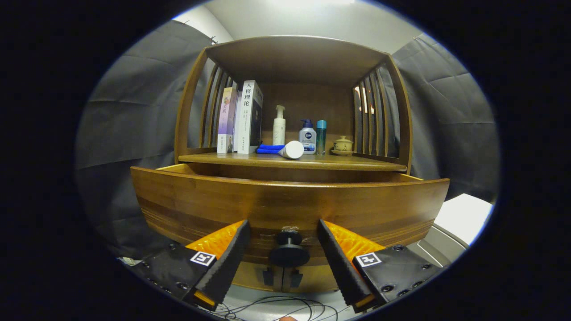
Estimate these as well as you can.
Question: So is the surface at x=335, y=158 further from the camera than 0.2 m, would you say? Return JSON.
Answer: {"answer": true}

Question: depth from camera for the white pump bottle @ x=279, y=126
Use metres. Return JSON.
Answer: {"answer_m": 0.487}

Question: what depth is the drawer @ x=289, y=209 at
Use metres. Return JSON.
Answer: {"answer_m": 0.139}

